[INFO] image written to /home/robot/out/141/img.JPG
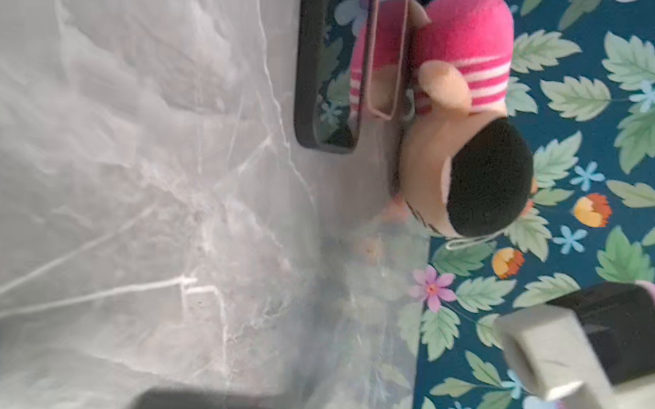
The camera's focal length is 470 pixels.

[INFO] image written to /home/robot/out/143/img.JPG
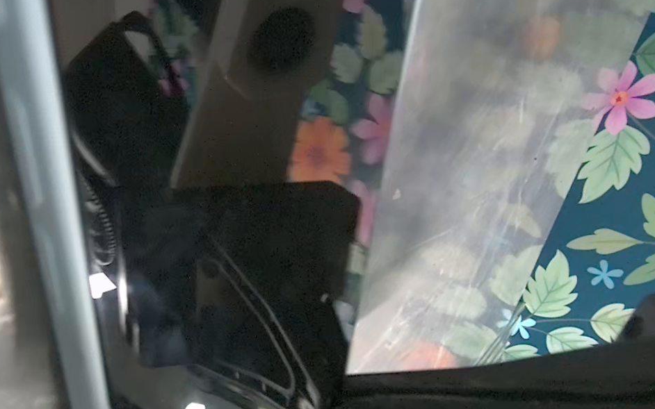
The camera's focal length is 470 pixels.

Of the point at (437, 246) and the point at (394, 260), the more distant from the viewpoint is the point at (437, 246).
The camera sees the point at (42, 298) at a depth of 5.5 centimeters.
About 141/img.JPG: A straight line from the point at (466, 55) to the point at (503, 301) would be 42.0 centimeters long.
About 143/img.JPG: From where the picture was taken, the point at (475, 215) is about 26.4 centimeters away.
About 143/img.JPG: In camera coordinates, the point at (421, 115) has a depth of 15.4 centimeters.
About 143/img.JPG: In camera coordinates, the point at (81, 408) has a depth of 6.2 centimeters.
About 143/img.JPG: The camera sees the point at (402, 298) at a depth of 20.9 centimeters.
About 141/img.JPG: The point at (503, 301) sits 73.2 centimeters from the camera.
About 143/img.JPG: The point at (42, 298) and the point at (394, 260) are 14.1 centimeters apart.
